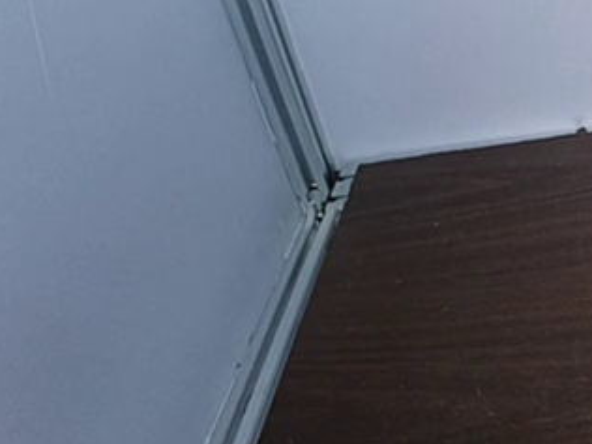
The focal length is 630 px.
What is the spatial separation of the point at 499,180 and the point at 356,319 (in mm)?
150

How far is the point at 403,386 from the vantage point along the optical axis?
29.8 centimetres

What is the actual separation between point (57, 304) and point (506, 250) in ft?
0.805

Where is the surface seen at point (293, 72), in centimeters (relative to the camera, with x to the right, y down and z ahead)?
(-0.4, -11.9, 49.4)

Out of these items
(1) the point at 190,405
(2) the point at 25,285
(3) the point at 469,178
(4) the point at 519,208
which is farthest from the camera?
(3) the point at 469,178

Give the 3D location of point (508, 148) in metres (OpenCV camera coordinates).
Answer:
(0.157, -0.054, 0.447)

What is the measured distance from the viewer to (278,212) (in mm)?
488

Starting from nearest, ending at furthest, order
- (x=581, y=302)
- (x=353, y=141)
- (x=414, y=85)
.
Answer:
1. (x=581, y=302)
2. (x=414, y=85)
3. (x=353, y=141)

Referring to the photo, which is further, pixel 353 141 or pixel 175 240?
pixel 353 141

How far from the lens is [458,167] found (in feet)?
1.463

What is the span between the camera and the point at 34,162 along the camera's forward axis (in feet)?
0.872

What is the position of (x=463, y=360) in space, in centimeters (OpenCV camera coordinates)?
(8.1, 6.9, 29.7)

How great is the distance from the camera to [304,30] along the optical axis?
48.1 cm

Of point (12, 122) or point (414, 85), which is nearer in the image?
point (12, 122)

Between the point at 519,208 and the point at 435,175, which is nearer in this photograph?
the point at 519,208

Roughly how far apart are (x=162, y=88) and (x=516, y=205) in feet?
0.760

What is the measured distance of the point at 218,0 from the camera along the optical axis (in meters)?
0.438

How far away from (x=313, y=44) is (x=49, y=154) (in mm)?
268

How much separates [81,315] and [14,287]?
0.136ft

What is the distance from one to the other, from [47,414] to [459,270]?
23.3cm

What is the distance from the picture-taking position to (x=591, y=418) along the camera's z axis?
0.240 metres

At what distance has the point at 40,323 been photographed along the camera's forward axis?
25.6 centimetres

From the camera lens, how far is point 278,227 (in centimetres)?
48.3
